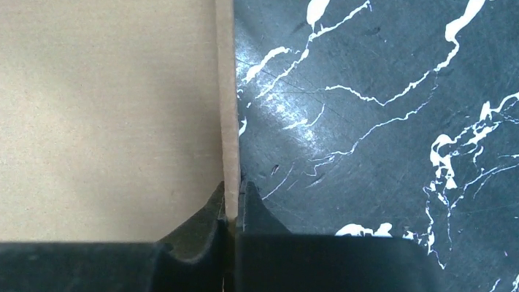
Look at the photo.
How far ahead of your fingertips is the cardboard at (83,156), counting only the way the gripper faces? Tell me briefly. The cardboard at (83,156) is 0.015 metres ahead.
distance left right from fingers to the cardboard at (83,156)? Tell me briefly. Around 0.075 metres to the left.
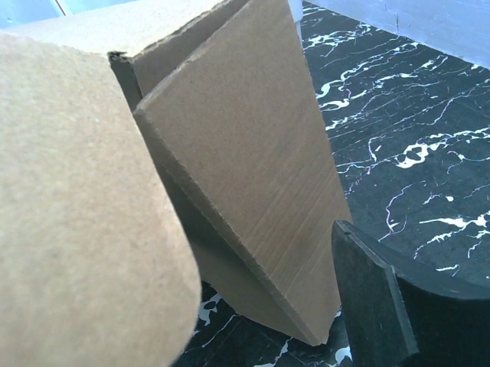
How far ahead of your fingertips is the box at (227,114), counting only the way the gripper faces? Tell me briefly. The box at (227,114) is 0.009 metres ahead.
distance left right from fingers to the box at (227,114)? Tell me briefly. Around 0.005 metres to the left.
